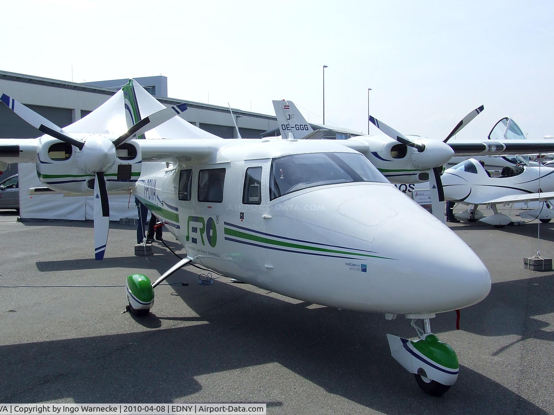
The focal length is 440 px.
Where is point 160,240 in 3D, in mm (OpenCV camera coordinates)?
(-3581, 1002, 13497)

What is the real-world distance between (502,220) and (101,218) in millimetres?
14892

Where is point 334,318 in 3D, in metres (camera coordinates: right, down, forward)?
(0.88, 1.70, 6.71)

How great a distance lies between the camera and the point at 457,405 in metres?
4.11

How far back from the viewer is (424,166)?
312 inches

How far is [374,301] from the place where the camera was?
4.26m

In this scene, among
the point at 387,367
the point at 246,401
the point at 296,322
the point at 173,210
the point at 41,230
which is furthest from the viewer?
the point at 41,230

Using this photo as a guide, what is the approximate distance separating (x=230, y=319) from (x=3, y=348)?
3009mm

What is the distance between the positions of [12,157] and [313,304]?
17.0 feet

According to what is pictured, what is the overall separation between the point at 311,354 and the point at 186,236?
10.2 feet

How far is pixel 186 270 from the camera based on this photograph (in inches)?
409

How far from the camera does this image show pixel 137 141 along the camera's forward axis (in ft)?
21.5

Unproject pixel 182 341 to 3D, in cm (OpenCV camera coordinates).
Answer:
(-126, 180, 586)

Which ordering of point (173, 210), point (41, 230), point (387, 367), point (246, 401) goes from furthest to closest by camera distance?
1. point (41, 230)
2. point (173, 210)
3. point (387, 367)
4. point (246, 401)

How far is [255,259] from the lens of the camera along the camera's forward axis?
18.4ft

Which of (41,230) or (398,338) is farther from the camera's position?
(41,230)

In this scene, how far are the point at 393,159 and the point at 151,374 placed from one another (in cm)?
545

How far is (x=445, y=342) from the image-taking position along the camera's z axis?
5.77m

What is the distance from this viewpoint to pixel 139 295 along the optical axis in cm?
662

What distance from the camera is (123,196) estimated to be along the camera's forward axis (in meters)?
18.4

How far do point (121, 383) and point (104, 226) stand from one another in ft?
7.85

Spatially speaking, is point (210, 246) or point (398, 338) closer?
point (398, 338)
